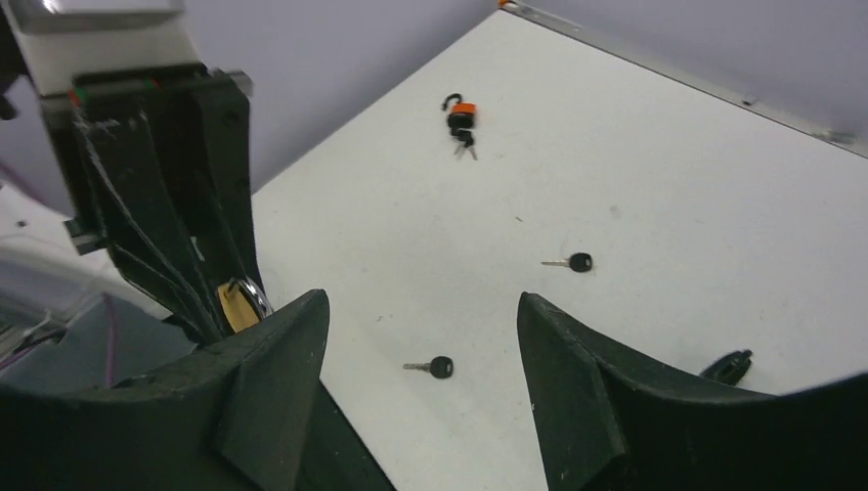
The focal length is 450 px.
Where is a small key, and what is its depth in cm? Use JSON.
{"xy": [438, 367], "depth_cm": 53.4}
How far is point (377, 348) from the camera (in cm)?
57.0
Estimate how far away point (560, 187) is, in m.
0.63
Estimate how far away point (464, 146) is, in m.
0.71
